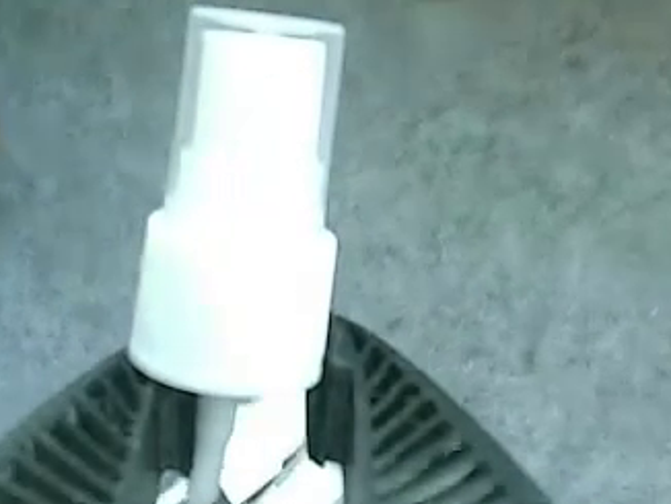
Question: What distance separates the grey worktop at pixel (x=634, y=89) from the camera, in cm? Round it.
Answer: 29

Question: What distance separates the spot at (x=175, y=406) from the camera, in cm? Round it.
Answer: 11

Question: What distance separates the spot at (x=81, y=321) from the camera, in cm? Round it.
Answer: 26

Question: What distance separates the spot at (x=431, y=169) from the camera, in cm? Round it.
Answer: 28

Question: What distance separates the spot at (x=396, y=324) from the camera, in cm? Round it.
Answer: 27

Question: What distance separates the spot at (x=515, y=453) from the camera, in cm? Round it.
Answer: 27

